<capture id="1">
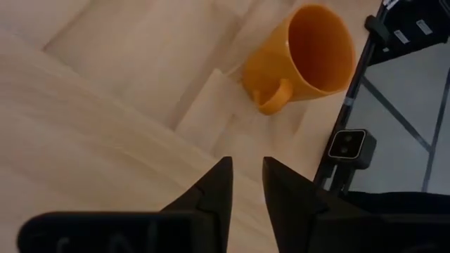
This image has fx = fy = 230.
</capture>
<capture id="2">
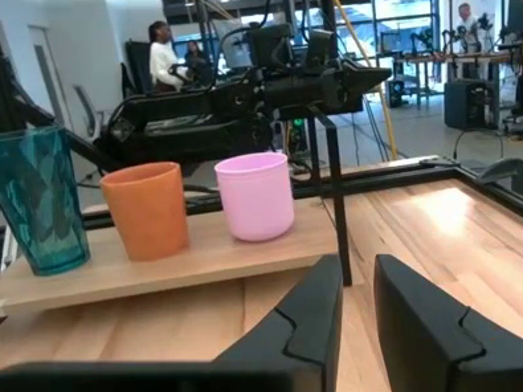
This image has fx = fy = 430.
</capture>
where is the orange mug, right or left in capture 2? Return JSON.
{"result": "left"}
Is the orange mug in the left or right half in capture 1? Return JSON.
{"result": "right"}
